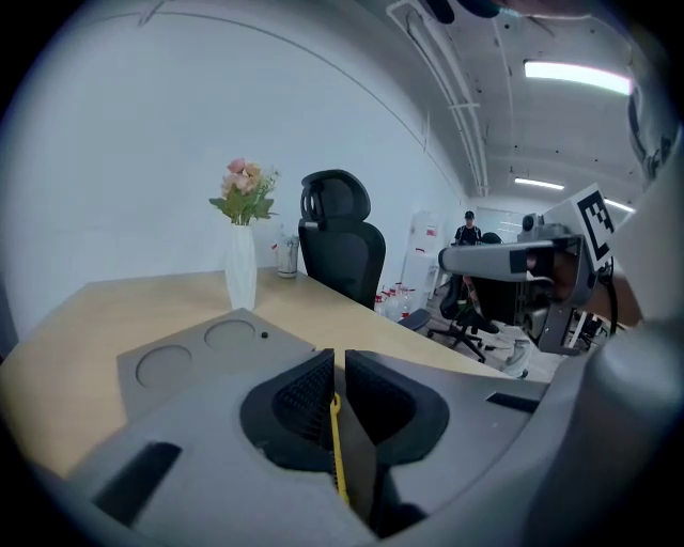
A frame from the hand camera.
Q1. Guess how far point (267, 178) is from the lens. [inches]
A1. 13.4

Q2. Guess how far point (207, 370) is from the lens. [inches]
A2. 5.6

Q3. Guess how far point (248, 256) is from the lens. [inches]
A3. 13.0

